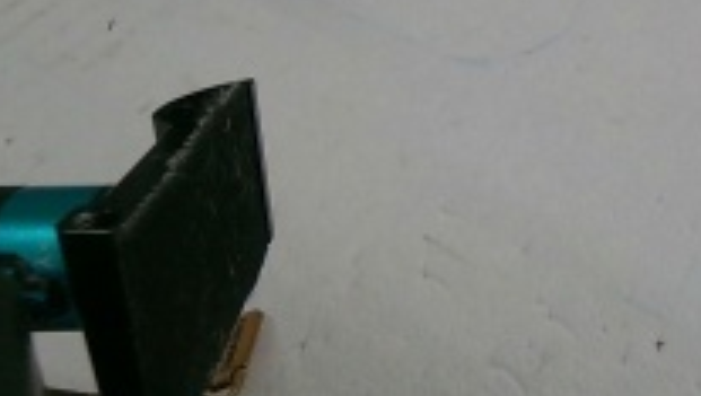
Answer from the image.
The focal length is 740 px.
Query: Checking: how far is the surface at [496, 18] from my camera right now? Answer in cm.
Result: 25.1cm
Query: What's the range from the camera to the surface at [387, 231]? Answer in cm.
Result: 20.1cm
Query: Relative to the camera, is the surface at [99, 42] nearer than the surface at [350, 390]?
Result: no
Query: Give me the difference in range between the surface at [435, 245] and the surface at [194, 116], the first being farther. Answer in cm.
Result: 9.9cm
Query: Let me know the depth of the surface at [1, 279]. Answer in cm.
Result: 7.6cm
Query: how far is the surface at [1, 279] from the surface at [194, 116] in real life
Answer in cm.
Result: 3.1cm
